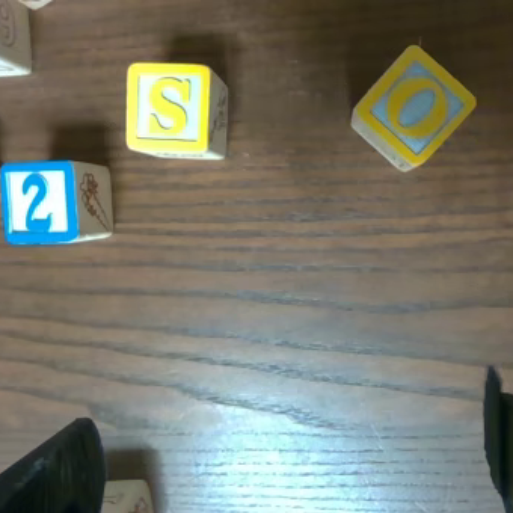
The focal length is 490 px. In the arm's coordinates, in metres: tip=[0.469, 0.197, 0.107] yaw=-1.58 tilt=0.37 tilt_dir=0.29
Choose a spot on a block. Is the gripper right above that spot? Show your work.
Block: at (175, 91)
Spot straight below the gripper: (311, 333)
Offset right in the picture: about -0.046 m
Offset up in the picture: about 0.092 m
Picture right, in the arm's axes = (cos(yaw), sin(yaw)) = (cos(-1.58), sin(-1.58)) = (-0.009, -1.000)
Picture up, in the arm's axes = (-sin(yaw), cos(yaw)) = (1.000, -0.009)
Move = offset right * picture right + offset up * picture up = -0.046 * (-0.009, -1.000) + 0.092 * (1.000, -0.009) = (0.092, 0.045) m
Goal = tip + move = (0.469, 0.197) + (0.092, 0.045) = (0.561, 0.242) m
Distance to move = sqrt(0.092^2 + 0.045^2) = 0.102 m
Lined up (within 0.02 m)? 0.102 >= 0.02, so no
